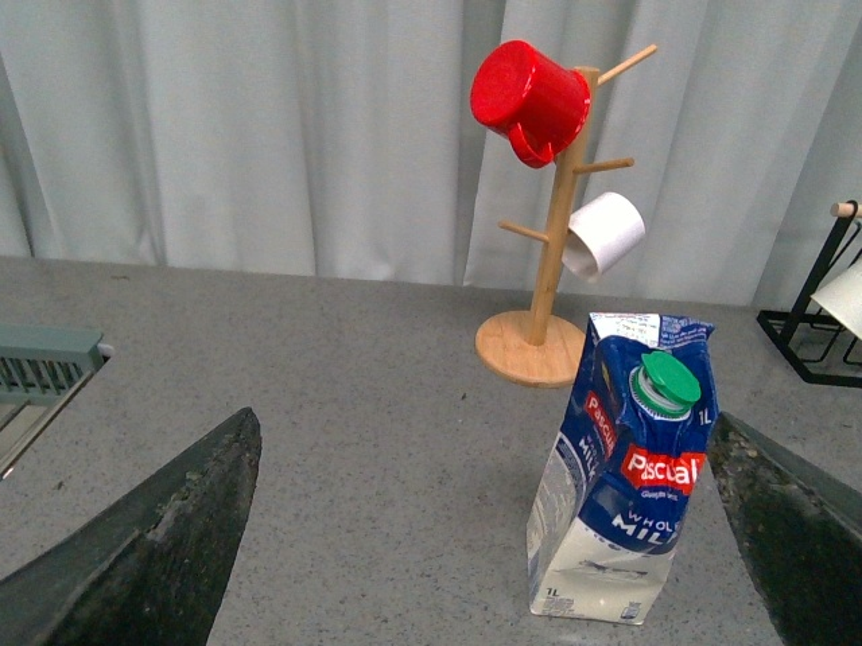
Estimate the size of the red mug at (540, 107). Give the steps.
Physical size ≈ 9.2 cm
Opposite edges: (486, 58), (572, 137)
Size in the image = √((572 − 486)² + (137 − 58)²) = 117 px
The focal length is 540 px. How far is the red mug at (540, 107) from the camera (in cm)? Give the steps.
Distance = focal length × physical size ÷ size in the image = 540 × 9.2 ÷ 117 = 42.5 cm
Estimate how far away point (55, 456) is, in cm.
45.0
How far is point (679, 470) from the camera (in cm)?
25.7
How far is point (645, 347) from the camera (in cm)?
27.5
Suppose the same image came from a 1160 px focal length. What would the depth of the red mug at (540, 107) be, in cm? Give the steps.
Distance = focal length × physical size ÷ size in the image = 1160 × 9.2 ÷ 117 = 91.2 cm
